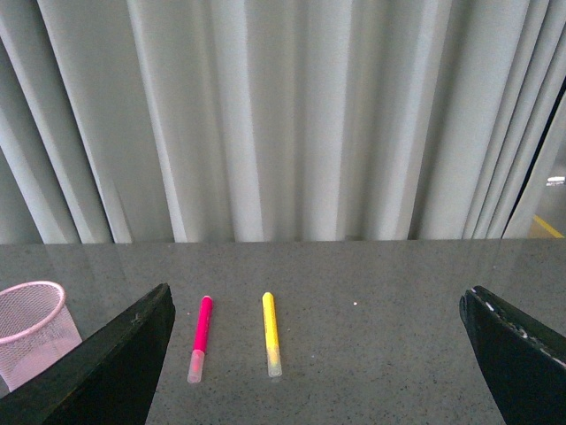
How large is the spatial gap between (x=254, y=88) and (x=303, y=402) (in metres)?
0.43

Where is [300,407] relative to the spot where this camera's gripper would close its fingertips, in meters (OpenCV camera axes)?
(0.010, 0.182, 0.276)

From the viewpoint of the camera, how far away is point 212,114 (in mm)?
610

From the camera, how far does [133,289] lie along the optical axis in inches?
21.95

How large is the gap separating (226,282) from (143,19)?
0.40m

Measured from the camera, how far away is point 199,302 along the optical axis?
0.53m

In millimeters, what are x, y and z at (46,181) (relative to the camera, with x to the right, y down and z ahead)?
(-406, -60, 598)

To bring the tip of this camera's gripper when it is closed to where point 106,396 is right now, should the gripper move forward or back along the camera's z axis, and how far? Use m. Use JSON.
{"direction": "back", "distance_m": 0.031}

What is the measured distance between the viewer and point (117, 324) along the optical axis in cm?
7.9

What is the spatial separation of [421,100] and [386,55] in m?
0.09

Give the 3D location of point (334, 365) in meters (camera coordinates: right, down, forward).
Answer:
(0.062, 0.179, 0.424)

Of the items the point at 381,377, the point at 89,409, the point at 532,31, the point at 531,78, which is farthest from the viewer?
the point at 531,78

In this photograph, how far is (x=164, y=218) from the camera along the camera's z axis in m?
0.71

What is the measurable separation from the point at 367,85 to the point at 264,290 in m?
0.37

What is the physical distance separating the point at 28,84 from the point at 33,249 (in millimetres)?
323

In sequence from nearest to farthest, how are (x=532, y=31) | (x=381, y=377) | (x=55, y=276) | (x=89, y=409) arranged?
(x=89, y=409) → (x=381, y=377) → (x=532, y=31) → (x=55, y=276)

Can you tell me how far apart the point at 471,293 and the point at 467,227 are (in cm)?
63.9

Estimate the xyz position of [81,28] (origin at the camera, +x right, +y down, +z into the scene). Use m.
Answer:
(-0.284, -0.265, 0.492)

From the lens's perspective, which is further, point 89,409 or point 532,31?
point 532,31

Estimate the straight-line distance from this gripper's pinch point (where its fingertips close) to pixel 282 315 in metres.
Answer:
0.41

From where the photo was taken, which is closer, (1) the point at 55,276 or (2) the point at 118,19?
(2) the point at 118,19

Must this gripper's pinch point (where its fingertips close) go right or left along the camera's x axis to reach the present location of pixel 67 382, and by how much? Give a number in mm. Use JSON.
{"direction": "left", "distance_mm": 47}

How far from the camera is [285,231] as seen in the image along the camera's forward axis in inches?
28.64

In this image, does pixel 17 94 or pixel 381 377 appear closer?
pixel 381 377

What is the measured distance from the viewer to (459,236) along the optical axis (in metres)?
0.67

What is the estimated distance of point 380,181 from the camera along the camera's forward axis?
0.64 meters

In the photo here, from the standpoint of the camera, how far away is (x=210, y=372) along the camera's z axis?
1.372 ft
